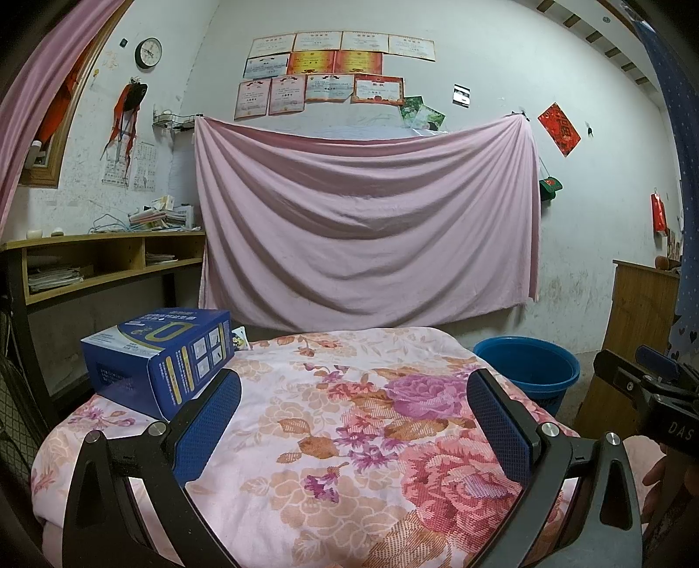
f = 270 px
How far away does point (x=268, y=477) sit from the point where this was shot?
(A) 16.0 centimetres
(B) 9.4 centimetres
A
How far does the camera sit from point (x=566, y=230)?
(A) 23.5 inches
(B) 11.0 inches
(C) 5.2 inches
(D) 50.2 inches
D
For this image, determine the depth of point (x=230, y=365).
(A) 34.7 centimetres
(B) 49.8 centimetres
A
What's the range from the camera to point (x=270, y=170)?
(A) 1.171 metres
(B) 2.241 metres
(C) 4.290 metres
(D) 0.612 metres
A
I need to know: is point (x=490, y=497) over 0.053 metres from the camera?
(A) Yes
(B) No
A
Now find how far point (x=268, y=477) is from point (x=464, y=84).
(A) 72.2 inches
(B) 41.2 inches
A
